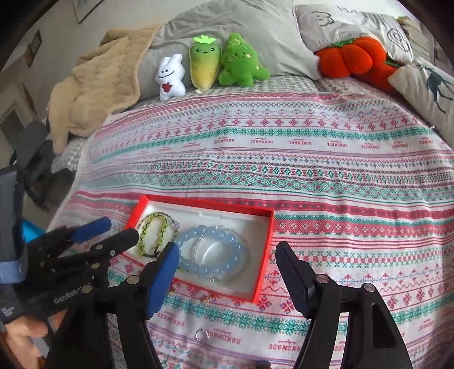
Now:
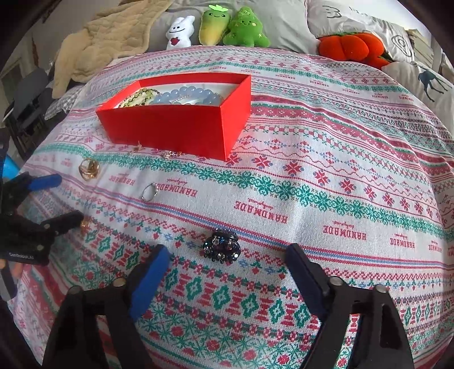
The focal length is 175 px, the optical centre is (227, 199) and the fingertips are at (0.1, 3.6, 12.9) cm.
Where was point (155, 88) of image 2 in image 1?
[167, 209]
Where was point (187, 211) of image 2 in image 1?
[236, 352]
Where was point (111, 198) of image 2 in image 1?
[168, 334]
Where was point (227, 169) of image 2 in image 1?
[260, 314]
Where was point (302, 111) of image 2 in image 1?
[326, 222]
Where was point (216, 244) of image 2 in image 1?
out of view
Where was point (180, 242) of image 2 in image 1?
out of view
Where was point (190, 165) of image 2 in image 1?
[229, 313]
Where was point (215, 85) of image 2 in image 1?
[234, 219]
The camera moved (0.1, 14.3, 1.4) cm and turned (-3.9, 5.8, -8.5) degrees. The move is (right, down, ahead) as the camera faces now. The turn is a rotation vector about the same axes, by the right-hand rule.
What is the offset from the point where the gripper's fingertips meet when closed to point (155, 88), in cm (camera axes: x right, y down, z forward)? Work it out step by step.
Match in image 1: (167, 209)
Lens distortion: too large to triangulate
Depth ~ 19.7 cm
Right of the camera ~ -10.2 cm
Down from the camera ~ -15.9 cm
From the fingertips = (right, down, depth) - fingertips = (-10.2, -15.9, 19.7) - (0.1, 3.6, 12.9) = (-10.3, -19.5, 6.8) cm
Between the fingers? no
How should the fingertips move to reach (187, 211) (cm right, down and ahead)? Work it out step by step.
Match in image 1: (236, 352)
Lens distortion: too large to triangulate
Depth ~ 13.0 cm
Right of the camera = (x - centre x) * depth / focal length = (187 - 227) * 13.0 / 175 = -3.0 cm
Down from the camera = (y - centre y) * depth / focal length = (211 - 199) * 13.0 / 175 = 0.9 cm
From the fingertips = (right, down, depth) - fingertips = (-3.0, 0.9, 13.0) - (0.1, 3.6, 12.9) = (-3.1, -2.7, 0.1) cm
Between the fingers? no
